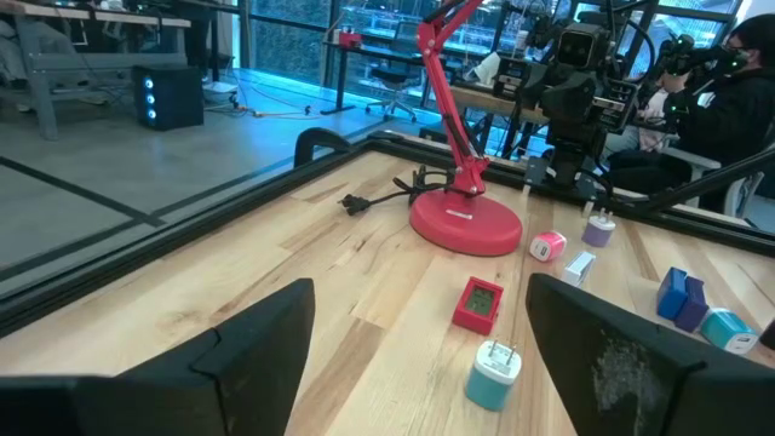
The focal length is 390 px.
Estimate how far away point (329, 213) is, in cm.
50.8
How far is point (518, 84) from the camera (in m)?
0.56
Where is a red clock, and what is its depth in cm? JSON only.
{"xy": [475, 315], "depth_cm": 34.3}
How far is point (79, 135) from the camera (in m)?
2.81
